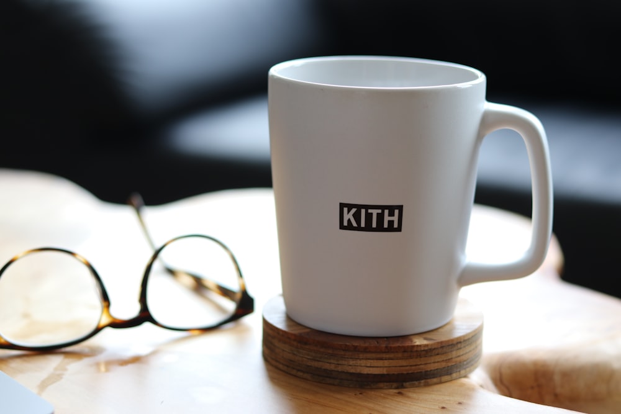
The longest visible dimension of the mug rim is 8.9 centimeters.
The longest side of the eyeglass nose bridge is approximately 2.3 centimeters.
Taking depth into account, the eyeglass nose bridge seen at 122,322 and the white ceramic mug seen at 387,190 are 13.8 centimeters apart.
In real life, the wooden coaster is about 8.7 centimeters long.
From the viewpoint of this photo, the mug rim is 47.3 centimeters away.
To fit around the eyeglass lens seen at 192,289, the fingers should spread 4.8 centimeters.
